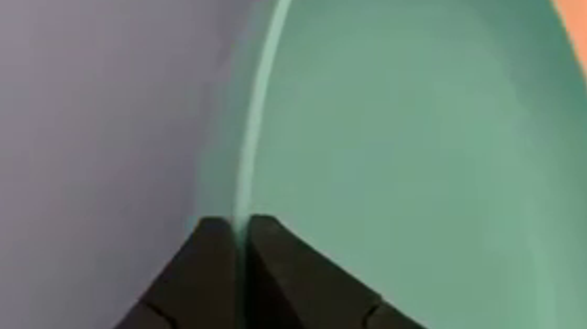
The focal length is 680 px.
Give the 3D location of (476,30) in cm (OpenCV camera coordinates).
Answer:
(5.1, -3.9, 20.6)

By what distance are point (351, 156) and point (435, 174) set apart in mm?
35

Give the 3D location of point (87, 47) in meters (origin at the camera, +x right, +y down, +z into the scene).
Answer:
(-0.081, -0.046, 0.256)

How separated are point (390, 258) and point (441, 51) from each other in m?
0.06

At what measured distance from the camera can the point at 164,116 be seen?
0.850 feet

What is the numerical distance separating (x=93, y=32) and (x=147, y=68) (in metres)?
0.03

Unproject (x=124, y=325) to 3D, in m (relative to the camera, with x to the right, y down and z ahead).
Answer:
(-0.017, 0.016, 0.068)

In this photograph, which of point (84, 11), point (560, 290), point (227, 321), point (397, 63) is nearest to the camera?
point (227, 321)

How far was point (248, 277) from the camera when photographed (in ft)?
0.30

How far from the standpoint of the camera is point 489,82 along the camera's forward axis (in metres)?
0.21

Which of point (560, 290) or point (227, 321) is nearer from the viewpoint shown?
point (227, 321)

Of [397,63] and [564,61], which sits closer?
[397,63]

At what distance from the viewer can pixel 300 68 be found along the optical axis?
149 millimetres

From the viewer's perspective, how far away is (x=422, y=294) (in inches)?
7.14

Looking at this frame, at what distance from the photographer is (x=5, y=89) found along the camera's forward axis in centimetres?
23.5

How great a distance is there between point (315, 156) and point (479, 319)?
2.99 inches

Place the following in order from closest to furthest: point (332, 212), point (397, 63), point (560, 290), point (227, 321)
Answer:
point (227, 321) → point (332, 212) → point (397, 63) → point (560, 290)

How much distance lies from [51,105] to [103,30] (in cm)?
4.1

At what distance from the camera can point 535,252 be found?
0.22m

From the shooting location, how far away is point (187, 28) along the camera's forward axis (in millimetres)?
280

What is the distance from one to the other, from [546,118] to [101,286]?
0.15 metres

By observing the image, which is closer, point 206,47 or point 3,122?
point 3,122

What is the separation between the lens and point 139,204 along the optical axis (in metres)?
0.24
